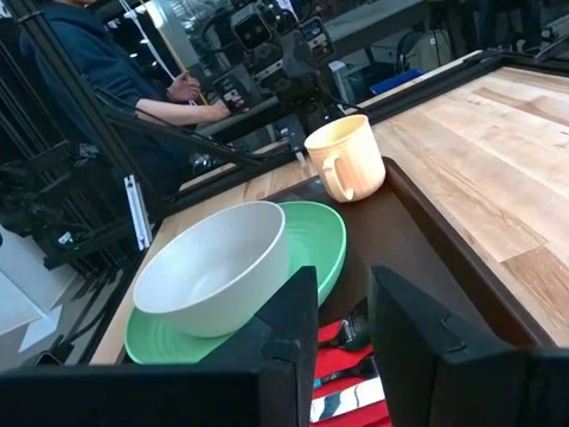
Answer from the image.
Q: Give me the range from the camera to the red napkin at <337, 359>. Reply in plain English.
A: The red napkin appears at a camera distance of 29.4 cm.
Q: With a tolerance of 5 cm, is the gripper pointed at the pale handle?
A: no
Q: Which way and how far, horizontally and vertically, to line the fingers up with the spoon at <350, 339>? Reply in plain English.
A: The gripper is lined up with the spoon at <350, 339> once it moves 2.6 cm right and 14.3 cm down.
Q: How much approach distance remains between the fingertips and the pale handle? Reply in plain English.
A: The forward distance from the fingertips along the gripper's pointing direction to the pale handle is 34.4 cm.
Q: How much does the wrist need to advance for the fingertips to be even with the spoon at <350, 339>? Reply in plain English.
A: The approach depth from the fingertips to the spoon at <350, 339> is about 15.2 cm.
